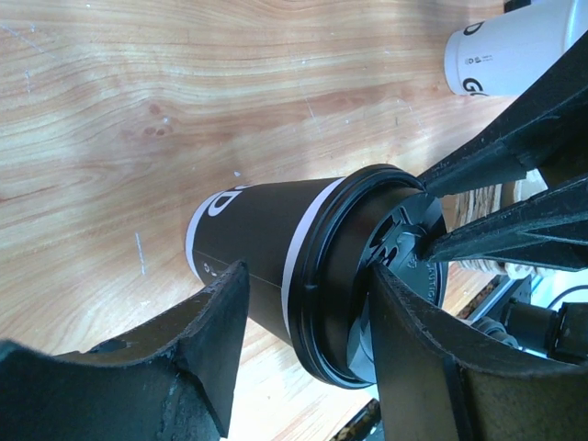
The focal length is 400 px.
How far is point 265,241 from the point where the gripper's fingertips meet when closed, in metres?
0.021

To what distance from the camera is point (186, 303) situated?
10.3 cm

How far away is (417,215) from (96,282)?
0.151 m

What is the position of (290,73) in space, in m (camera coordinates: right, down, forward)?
(-0.002, -0.094, 0.256)

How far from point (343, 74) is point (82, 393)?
0.280m

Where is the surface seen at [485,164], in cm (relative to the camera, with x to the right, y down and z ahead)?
(8.4, -2.4, 17.1)

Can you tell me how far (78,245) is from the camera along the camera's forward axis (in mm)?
186

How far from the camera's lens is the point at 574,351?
46.2cm

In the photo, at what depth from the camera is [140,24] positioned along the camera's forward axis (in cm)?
19.2

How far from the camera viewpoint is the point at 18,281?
6.77 inches

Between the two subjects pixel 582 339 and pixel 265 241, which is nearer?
pixel 265 241

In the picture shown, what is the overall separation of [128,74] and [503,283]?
0.555m

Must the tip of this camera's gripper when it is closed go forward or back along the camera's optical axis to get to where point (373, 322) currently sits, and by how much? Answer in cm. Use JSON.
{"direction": "back", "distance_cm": 2.2}

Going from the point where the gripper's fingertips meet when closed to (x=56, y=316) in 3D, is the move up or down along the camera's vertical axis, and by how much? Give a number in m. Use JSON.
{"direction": "down", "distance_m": 0.025}

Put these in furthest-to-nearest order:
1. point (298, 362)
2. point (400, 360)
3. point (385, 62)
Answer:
point (385, 62) > point (298, 362) > point (400, 360)

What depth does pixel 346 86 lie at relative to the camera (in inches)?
11.48

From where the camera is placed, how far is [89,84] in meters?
0.181

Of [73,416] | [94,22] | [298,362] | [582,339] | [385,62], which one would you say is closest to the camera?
[73,416]

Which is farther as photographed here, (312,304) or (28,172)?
(28,172)

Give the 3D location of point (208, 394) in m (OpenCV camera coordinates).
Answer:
(-0.018, 0.038, 0.086)

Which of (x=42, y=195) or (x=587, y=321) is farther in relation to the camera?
(x=587, y=321)

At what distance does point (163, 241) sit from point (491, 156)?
0.164 meters

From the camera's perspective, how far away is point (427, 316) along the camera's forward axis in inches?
3.66

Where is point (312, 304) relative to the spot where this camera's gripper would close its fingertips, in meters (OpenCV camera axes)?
(0.001, 0.009, -0.016)

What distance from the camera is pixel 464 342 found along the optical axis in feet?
0.254

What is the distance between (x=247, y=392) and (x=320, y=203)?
6.82 inches

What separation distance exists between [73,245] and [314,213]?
0.117 meters
